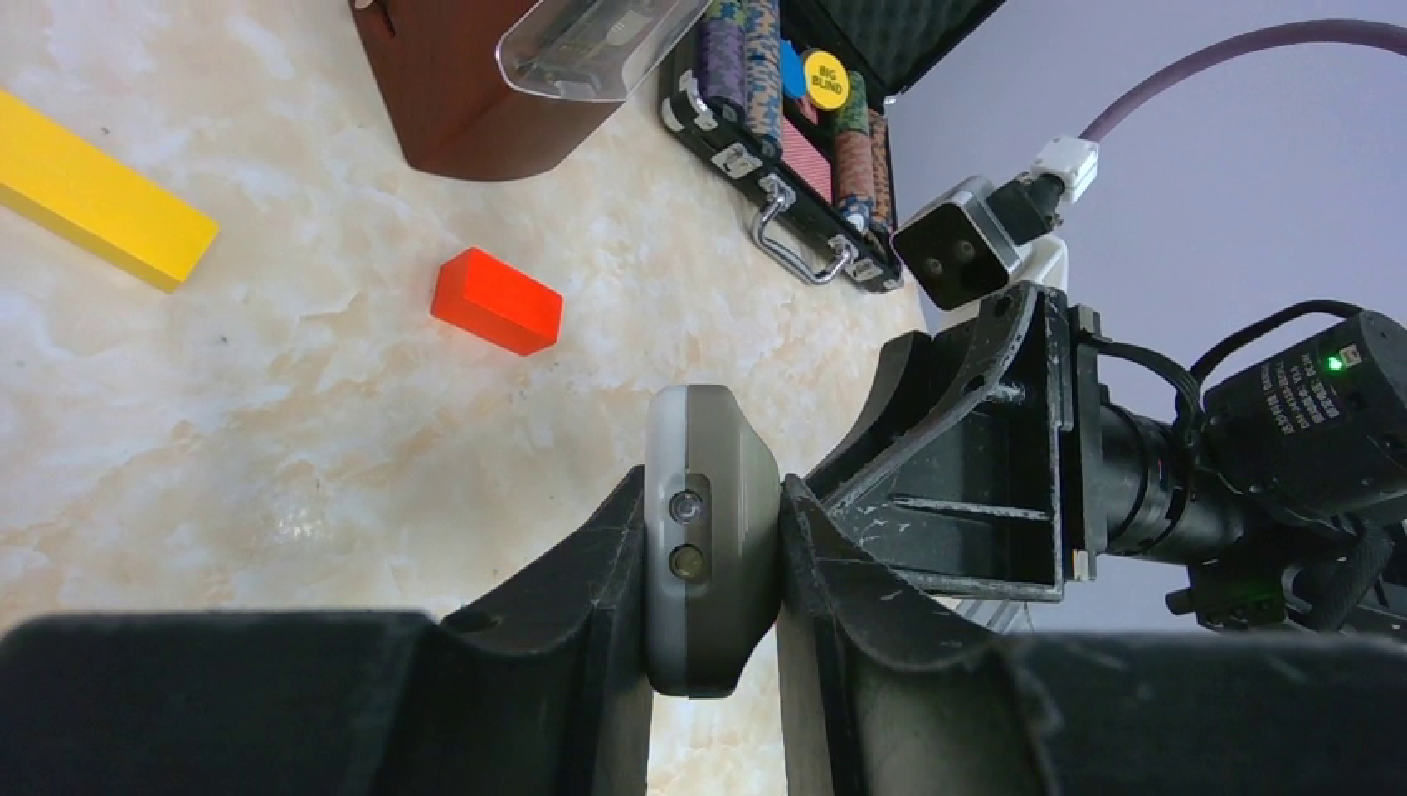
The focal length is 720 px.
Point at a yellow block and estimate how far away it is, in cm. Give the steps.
Position in the image: (70, 189)
Endpoints: (63, 236), (111, 158)
Span in the image = sqrt((111 - 63)^2 + (236 - 158)^2) = 92 px
True span ≈ 2.7 cm
Depth = focal length * true span / span in the image = 720 * 2.7 / 92 = 21.1 cm
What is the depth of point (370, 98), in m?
0.306
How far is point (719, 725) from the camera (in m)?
0.392
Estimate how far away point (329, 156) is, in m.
0.286
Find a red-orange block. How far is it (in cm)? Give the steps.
Position in the image: (495, 302)
Endpoints: (439, 275), (557, 328)
Span in the image = sqrt((557 - 439)^2 + (328 - 275)^2) = 129 px
True span ≈ 5.5 cm
Depth = focal length * true span / span in the image = 720 * 5.5 / 129 = 30.7 cm
